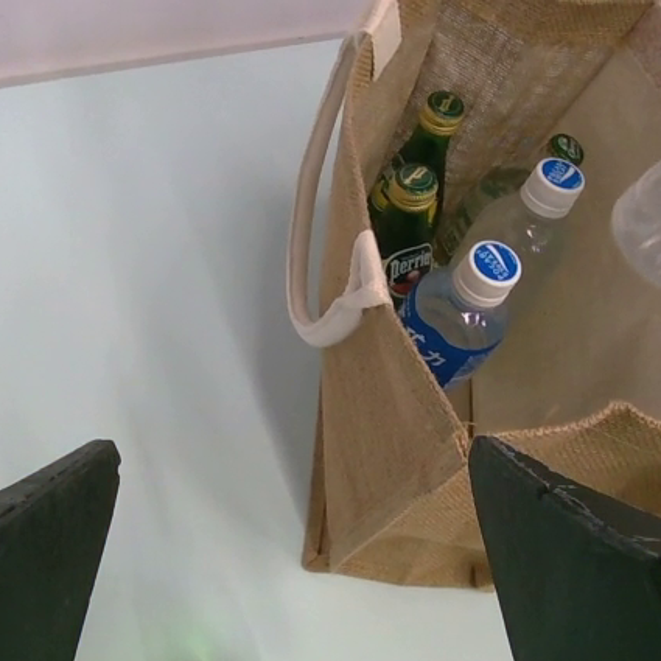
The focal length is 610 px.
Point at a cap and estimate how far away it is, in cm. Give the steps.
Location: (554, 185)
Opposite edges: (536, 212), (569, 163)
Size in pixels = sqrt((569 - 536)^2 + (212 - 163)^2) = 59 px
True size ≈ 3.4 cm
Distance from the camera = focal length * true size / size in pixels = 610 * 3.4 / 59 = 35.2 cm
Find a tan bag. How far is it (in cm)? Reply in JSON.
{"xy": [647, 392], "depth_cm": 34.8}
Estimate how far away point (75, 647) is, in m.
0.120
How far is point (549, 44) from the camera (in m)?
0.376
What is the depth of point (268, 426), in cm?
48.3
